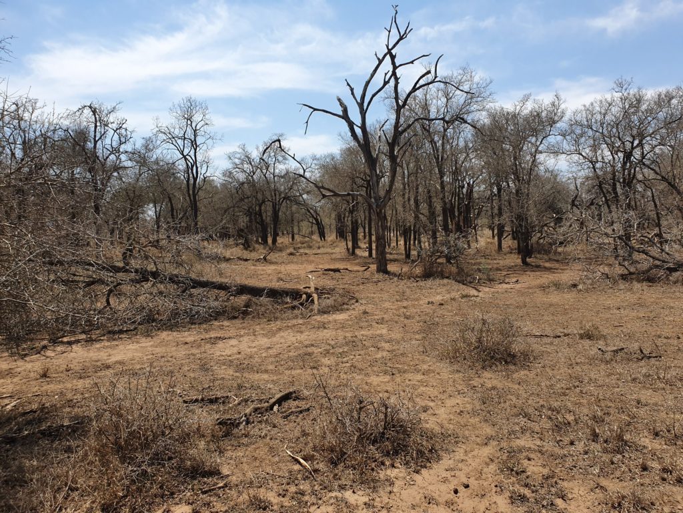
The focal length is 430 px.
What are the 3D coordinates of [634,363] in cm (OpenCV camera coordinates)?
(393, 143, 579)

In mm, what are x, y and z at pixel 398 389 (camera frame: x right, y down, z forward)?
(691, 1605, 5238)

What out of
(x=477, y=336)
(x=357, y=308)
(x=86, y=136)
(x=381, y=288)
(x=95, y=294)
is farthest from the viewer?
(x=86, y=136)

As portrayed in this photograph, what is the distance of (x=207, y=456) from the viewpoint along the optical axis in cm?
367

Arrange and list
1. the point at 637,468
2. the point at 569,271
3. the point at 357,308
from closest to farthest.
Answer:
the point at 637,468
the point at 357,308
the point at 569,271

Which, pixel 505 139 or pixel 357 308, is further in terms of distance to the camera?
pixel 505 139

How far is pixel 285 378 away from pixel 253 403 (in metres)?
0.95

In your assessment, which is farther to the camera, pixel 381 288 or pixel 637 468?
pixel 381 288

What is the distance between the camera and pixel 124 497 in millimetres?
3174

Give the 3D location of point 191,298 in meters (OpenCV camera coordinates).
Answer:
(-3.29, 0.93, 9.49)

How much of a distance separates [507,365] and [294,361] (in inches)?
122

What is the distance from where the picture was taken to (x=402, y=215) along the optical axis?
23578mm

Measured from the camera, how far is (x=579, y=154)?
2167 centimetres

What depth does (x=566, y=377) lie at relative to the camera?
17.6 feet

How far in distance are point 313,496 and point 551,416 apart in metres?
2.51

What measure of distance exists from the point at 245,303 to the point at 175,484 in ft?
25.1

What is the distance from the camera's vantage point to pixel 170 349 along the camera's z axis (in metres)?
7.57

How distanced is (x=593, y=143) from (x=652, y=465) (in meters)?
21.5

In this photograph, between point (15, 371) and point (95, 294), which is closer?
point (95, 294)

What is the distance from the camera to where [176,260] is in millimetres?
8836

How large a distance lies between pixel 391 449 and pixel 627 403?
2656mm

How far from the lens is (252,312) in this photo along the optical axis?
10562 millimetres

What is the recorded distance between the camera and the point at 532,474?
11.0 feet
